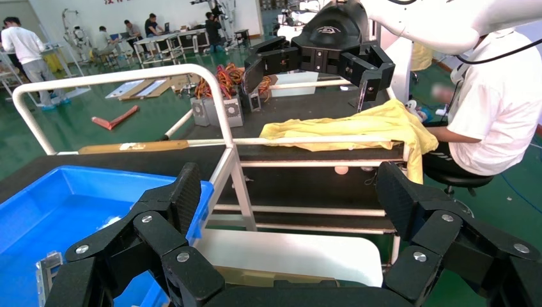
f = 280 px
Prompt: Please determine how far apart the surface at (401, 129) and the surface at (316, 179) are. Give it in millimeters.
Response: 647 millimeters

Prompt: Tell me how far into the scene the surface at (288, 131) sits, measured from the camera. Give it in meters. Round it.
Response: 1.21 meters

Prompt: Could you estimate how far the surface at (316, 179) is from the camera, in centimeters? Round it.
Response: 161 centimeters

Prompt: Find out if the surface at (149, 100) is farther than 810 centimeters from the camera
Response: nope

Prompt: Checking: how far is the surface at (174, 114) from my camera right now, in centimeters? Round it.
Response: 426 centimeters

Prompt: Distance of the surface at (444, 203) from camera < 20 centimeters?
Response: yep

